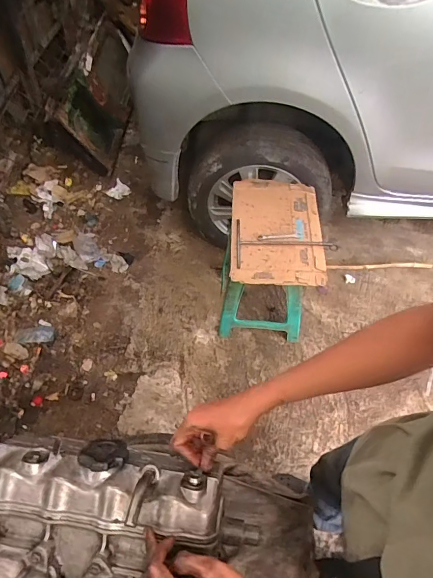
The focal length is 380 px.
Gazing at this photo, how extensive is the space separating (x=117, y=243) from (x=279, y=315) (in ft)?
2.563

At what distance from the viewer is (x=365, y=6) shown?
0.959 metres

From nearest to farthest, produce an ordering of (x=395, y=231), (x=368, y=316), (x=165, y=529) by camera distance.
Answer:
(x=165, y=529) → (x=368, y=316) → (x=395, y=231)

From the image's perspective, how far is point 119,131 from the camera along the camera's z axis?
1.979 metres

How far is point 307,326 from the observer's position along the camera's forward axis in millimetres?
1573

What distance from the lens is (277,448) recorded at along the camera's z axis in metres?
1.276

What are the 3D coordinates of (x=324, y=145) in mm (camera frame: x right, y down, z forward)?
(445, -593, 1559)

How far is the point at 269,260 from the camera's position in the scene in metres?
1.153

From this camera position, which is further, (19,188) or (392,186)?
(19,188)

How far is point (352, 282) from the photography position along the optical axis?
1.658 m

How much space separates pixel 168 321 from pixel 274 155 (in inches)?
29.55

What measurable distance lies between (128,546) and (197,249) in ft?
4.423

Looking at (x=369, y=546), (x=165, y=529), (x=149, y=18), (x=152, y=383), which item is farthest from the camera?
(x=152, y=383)

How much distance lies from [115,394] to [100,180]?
3.367ft

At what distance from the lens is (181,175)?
5.580ft

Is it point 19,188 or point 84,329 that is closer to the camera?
point 84,329

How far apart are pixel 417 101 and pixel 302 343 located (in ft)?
3.100

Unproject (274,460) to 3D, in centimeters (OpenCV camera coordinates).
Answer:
(19.4, 57.1, 125.7)

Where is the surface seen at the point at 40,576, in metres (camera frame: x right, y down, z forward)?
(-0.202, 0.331, 0.434)

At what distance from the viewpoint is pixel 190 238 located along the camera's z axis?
174.2 centimetres

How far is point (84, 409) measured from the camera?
52.34 inches

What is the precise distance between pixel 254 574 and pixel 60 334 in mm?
1086

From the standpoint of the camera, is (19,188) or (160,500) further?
(19,188)
